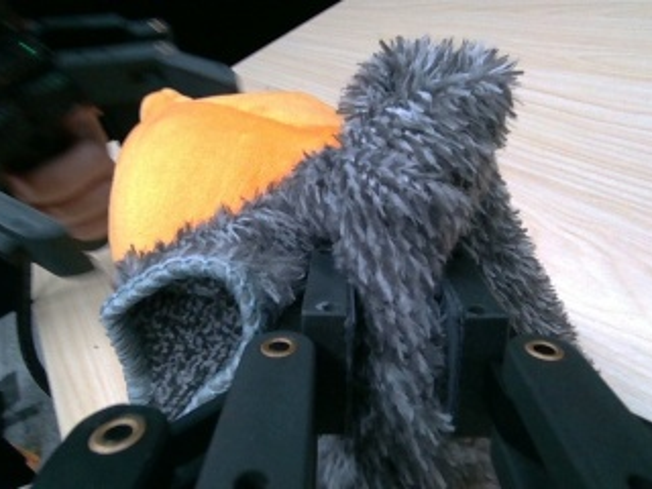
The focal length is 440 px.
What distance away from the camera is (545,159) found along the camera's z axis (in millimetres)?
258

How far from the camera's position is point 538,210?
0.23m

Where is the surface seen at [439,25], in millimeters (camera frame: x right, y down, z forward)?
(116, -224, 448)

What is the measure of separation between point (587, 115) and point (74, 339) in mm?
358

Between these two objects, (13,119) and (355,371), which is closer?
(355,371)

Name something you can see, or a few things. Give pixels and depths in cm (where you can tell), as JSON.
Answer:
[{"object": "grey fuzzy cloth", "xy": [410, 235], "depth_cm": 8.2}, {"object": "ball", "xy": [206, 153]}]

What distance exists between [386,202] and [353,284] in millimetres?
16

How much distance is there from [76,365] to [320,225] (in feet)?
0.81

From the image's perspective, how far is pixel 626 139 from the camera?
247 mm

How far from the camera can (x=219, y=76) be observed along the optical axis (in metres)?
0.18

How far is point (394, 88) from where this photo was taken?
3.63 inches

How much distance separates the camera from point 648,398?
155 millimetres

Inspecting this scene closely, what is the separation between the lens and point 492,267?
0.10 metres

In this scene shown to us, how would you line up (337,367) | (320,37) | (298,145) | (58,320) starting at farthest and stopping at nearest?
(320,37), (58,320), (298,145), (337,367)

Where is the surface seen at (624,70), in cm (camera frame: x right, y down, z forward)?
(20.5, -11.9, 29.4)

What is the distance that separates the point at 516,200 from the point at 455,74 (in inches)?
6.91

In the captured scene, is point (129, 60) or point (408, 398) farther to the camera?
point (129, 60)

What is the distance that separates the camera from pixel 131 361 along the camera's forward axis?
10.1cm
